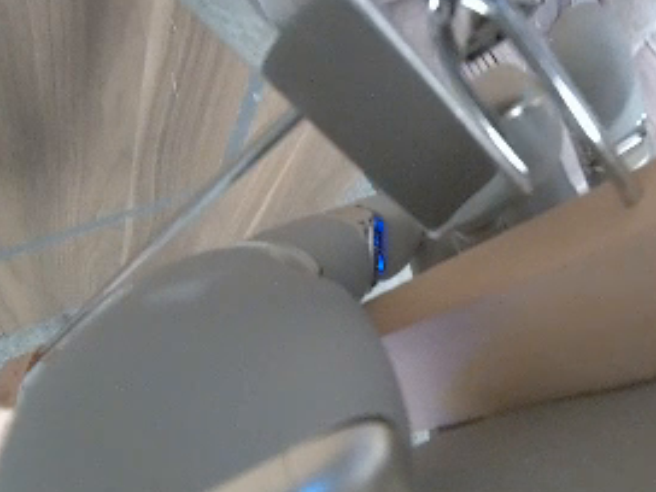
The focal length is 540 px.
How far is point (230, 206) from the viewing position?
70.4 cm

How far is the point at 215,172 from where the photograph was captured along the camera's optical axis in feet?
1.985

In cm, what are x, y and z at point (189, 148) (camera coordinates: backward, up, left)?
(-53.4, 8.0, 11.4)

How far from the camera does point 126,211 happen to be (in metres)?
0.589

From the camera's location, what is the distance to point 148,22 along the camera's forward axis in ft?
1.211

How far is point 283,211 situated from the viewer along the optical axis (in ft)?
2.718

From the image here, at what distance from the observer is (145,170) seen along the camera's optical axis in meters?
0.535

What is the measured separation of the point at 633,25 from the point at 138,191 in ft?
1.565

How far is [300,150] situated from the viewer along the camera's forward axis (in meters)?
0.657

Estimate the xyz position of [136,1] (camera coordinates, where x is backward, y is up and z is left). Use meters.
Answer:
(-0.348, 0.127, 0.101)

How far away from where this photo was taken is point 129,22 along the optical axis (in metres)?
0.362

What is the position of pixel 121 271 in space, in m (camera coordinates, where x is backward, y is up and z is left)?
(-0.728, -0.029, 0.229)

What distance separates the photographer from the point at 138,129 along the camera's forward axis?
0.468 m
